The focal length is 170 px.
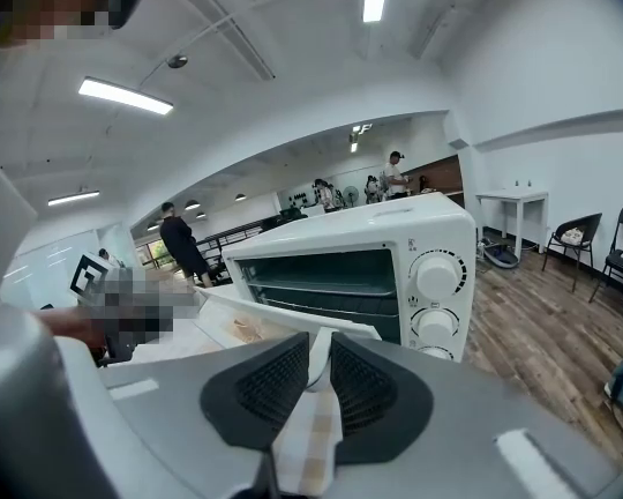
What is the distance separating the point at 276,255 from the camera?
265mm

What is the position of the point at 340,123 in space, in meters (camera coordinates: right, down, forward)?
(0.436, -1.983, 2.334)

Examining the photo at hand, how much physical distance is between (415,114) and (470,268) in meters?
3.40

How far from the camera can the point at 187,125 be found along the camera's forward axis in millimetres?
2627

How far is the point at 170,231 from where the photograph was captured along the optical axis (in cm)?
215.7

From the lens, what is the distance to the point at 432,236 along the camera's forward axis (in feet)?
0.43

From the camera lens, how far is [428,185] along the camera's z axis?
3.68 meters

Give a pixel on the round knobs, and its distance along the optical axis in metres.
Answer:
(434, 275), 0.129 metres

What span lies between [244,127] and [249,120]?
157mm

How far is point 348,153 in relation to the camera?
4464mm

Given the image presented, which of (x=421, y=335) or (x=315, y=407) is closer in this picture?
(x=421, y=335)

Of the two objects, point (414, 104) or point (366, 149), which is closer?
point (414, 104)

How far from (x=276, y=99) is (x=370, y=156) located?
10.113 ft

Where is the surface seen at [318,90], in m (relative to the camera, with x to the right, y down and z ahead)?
(0.081, -2.533, 2.188)

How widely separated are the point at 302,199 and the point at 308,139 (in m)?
2.27

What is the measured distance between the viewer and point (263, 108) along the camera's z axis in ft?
7.90

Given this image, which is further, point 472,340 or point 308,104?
point 308,104

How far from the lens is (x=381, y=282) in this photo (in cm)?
20.8
